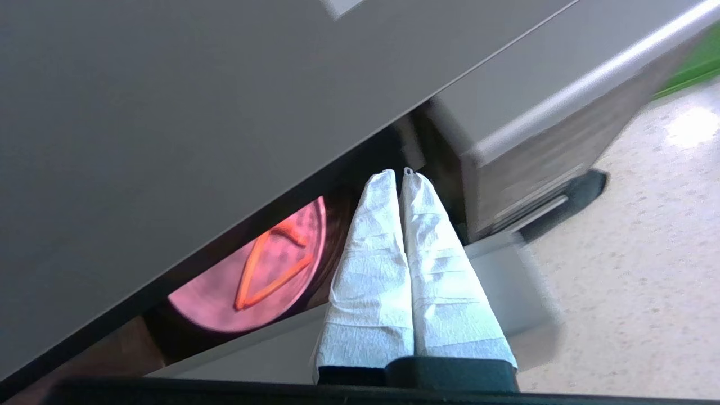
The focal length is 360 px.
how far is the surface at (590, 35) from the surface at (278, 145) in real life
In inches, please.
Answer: About 4.6 in.
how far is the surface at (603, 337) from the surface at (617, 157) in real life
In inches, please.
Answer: About 7.1 in.
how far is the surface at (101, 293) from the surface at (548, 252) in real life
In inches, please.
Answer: About 14.7 in.
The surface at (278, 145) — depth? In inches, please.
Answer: About 5.7 in.
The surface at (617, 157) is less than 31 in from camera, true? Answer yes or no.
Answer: Yes.
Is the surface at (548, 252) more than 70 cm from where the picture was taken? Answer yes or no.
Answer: No.
